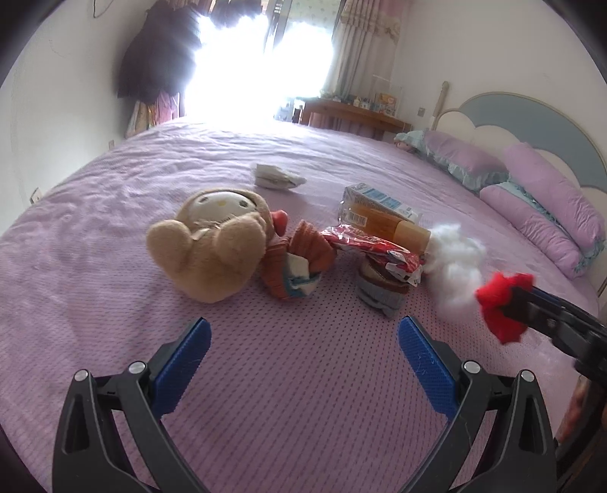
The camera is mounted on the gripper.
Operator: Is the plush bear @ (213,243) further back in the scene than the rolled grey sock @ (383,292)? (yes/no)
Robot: No
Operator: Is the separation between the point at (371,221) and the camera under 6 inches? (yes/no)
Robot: No
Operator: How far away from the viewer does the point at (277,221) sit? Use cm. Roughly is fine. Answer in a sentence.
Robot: The point at (277,221) has a depth from the camera of 21 centimeters.
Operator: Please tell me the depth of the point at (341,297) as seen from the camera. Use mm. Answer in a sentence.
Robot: From the viewpoint of this photo, the point at (341,297) is 198 millimeters away.
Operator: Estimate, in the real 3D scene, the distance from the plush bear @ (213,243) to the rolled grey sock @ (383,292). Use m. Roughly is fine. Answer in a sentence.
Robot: Measured point to point, the plush bear @ (213,243) and the rolled grey sock @ (383,292) are 0.14 meters apart.
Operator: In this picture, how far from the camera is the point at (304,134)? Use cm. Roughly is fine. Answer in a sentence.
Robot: The camera is separated from the point at (304,134) by 95 centimeters.
